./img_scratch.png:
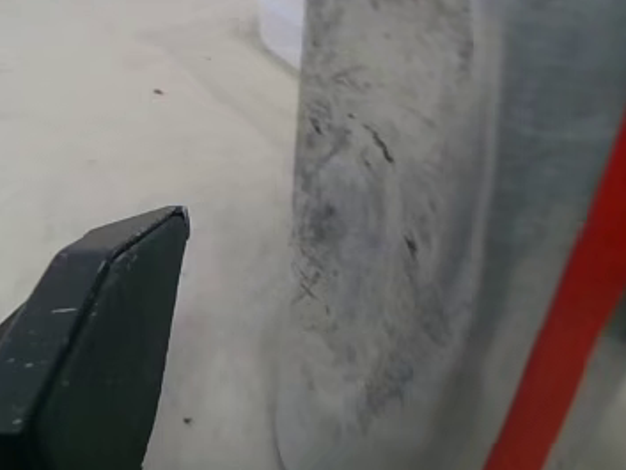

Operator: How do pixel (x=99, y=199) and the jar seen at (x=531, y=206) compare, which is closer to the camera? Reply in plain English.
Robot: Of the two, pixel (x=99, y=199) and the jar seen at (x=531, y=206), the one nearest the camera is the jar seen at (x=531, y=206).
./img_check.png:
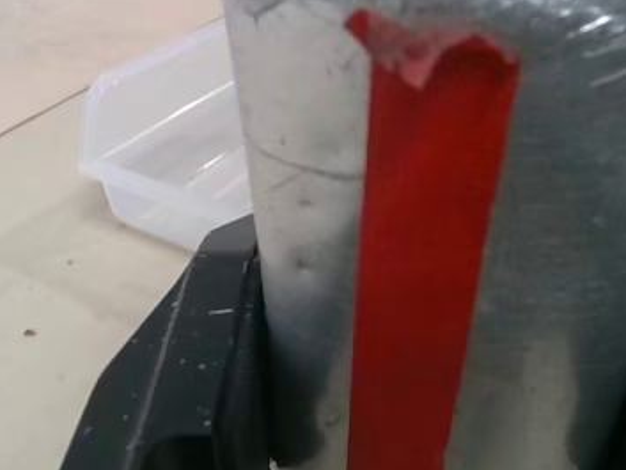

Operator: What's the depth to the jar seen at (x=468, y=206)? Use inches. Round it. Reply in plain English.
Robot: Seen from the camera, the jar seen at (x=468, y=206) lies at a depth of 2in.
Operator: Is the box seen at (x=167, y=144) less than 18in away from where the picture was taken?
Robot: yes
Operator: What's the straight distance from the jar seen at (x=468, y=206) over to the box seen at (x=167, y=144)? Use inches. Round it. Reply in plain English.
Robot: The distance separating the jar seen at (x=468, y=206) and the box seen at (x=167, y=144) is roughly 9in.
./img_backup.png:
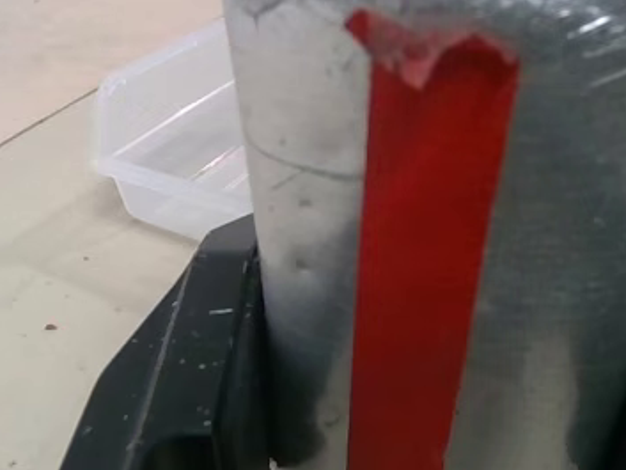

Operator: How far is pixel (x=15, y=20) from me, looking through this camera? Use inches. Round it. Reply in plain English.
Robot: From the viewpoint of this photo, pixel (x=15, y=20) is 17in away.
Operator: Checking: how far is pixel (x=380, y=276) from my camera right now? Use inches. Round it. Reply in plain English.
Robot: The camera's distance to pixel (x=380, y=276) comes out to 2in.
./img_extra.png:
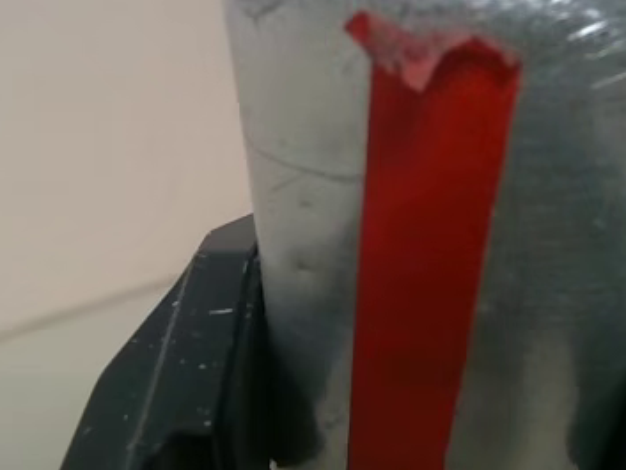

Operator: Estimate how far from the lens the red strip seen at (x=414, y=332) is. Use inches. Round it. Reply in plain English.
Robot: The red strip seen at (x=414, y=332) sits 2in from the camera.
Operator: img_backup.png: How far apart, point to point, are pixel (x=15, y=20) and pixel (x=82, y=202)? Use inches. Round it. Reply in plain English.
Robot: The distance separating pixel (x=15, y=20) and pixel (x=82, y=202) is roughly 9in.
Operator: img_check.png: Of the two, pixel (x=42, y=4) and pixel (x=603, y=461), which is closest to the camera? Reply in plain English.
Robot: Comparing how far pixel (x=42, y=4) and pixel (x=603, y=461) are from the camera, the nearer is pixel (x=603, y=461).
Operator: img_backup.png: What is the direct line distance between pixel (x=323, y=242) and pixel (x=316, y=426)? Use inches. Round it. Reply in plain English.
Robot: The vector from pixel (x=323, y=242) to pixel (x=316, y=426) has a length of 1in.
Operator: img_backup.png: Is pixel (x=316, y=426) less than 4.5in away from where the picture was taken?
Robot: yes
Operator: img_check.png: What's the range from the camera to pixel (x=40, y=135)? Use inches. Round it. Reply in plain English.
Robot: The range from the camera to pixel (x=40, y=135) is 12in.
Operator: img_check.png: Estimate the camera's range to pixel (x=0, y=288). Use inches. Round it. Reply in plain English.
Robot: Pixel (x=0, y=288) has a depth from the camera of 8in.
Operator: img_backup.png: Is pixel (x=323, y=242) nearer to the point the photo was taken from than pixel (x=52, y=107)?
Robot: yes
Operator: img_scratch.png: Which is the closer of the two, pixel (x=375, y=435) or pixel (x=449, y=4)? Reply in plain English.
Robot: Looking at pixel (x=375, y=435) and pixel (x=449, y=4), what sits nearer the lens is pixel (x=449, y=4).
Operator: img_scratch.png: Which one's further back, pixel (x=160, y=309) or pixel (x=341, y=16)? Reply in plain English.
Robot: Of the pair pixel (x=160, y=309) and pixel (x=341, y=16), the one farther out is pixel (x=160, y=309).
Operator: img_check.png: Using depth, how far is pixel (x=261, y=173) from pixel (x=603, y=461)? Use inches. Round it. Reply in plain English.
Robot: The estimated distance from pixel (x=603, y=461) to pixel (x=261, y=173) is 2in.
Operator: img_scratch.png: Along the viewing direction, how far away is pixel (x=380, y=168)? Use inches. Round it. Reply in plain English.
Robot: The camera sees pixel (x=380, y=168) at a depth of 3in.
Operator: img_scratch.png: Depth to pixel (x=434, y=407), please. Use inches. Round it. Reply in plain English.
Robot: Pixel (x=434, y=407) is at a depth of 3in.
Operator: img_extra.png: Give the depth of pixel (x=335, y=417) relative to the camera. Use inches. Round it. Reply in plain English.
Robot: The scene depth at pixel (x=335, y=417) is 3in.
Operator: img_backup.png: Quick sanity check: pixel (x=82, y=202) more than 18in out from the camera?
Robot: no
